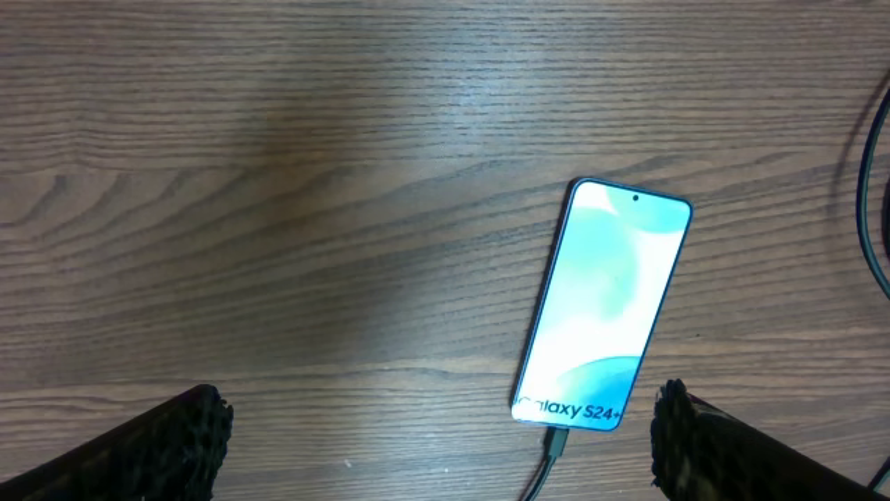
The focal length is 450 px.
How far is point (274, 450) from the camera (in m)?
0.289
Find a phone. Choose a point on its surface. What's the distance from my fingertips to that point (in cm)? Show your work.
Where the fingertips would meet: pixel (441, 411), depth ≈ 9.5 cm
Phone: pixel (622, 230), depth ≈ 26.2 cm
Ahead = object depth - fingertip depth = 26.2 - 9.5 = 16.7 cm
Right of the fingertips ≈ 10.3 cm
Down from the fingertips ≈ -4.6 cm
Total distance = √(ahead² + right² + down²) = √(16.7² + 10.3² + (-4.6)²) = 20.2 cm
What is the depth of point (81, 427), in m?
0.272
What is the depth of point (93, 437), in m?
0.275
